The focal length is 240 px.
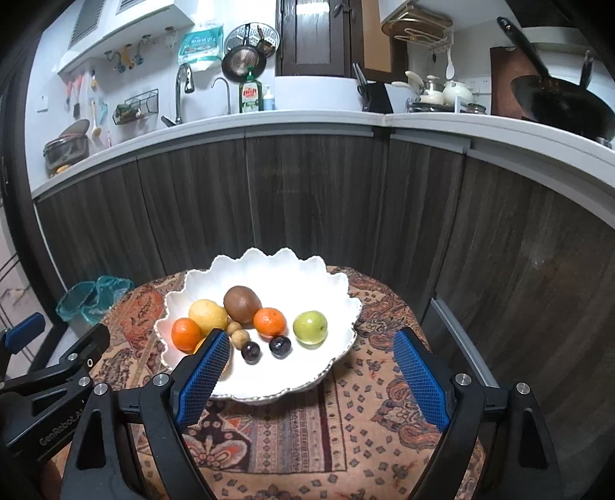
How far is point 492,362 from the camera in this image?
0.973 feet

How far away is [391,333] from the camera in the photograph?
1.138 feet

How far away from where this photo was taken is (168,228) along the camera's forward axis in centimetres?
75.3

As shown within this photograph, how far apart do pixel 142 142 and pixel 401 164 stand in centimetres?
81.7

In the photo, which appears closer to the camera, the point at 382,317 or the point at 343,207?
the point at 382,317

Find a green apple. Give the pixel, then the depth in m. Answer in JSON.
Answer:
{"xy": [310, 327], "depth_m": 0.306}

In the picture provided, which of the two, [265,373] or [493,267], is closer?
[265,373]

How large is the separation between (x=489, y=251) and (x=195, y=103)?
138.3 centimetres

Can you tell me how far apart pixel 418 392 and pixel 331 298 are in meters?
0.286

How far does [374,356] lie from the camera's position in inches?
12.23

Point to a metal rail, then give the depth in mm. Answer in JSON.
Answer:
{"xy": [457, 339], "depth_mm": 404}

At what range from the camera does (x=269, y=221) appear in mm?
789

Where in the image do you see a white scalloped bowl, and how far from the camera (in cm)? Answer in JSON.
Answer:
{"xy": [269, 258], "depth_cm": 42.7}

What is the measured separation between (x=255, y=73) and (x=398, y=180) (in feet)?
3.075

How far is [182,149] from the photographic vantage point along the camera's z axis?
0.615 meters

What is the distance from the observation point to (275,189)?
73.2cm

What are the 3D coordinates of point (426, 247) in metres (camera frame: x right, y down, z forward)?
(0.278, -0.042, 0.523)

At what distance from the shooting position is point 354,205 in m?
0.787

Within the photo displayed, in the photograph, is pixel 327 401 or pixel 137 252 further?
pixel 137 252

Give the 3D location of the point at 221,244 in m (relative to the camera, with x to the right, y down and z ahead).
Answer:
(-0.320, -0.074, 0.814)
